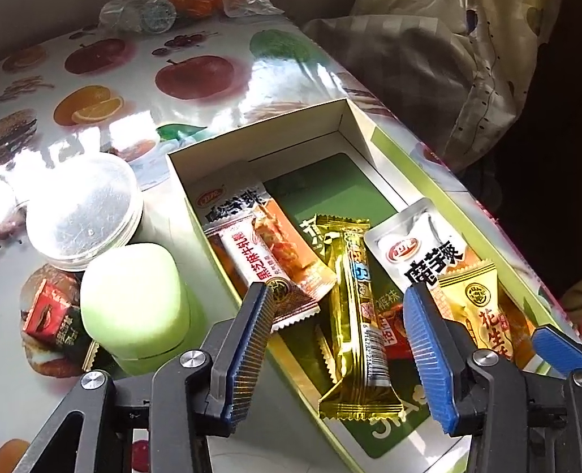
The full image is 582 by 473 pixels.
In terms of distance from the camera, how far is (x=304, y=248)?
211 mm

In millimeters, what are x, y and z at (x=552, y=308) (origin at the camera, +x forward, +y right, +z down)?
(212, 201, 62)

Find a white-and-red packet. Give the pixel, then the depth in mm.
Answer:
(259,270), 178 mm

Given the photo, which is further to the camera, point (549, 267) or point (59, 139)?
point (549, 267)

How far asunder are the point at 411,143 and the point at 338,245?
14.8 centimetres

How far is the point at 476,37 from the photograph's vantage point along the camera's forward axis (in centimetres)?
42.8

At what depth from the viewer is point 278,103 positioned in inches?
11.94

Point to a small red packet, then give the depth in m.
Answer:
[52,315], 0.170 m

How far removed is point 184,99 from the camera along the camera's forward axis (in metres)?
0.30

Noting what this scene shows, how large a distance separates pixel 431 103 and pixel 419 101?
22 mm

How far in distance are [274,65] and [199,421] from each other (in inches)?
13.62

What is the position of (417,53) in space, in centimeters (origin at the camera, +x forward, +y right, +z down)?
(49.9, 20.7, -30.7)

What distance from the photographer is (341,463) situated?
15.7cm

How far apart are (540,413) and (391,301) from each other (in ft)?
0.44

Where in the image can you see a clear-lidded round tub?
(81, 214)

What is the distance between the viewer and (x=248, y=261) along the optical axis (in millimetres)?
182

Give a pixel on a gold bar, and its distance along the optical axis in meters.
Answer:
(358, 321), 0.159 meters

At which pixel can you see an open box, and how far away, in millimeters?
[259,132], 238 millimeters

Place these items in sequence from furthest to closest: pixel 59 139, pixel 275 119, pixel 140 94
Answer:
pixel 140 94, pixel 59 139, pixel 275 119

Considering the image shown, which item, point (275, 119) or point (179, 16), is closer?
point (275, 119)

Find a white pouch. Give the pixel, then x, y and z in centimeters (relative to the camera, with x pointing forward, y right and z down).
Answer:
[423, 253], at (18.7, 7.5, 1.1)

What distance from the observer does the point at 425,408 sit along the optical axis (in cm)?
17.2

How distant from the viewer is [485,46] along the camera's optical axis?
1.413 ft
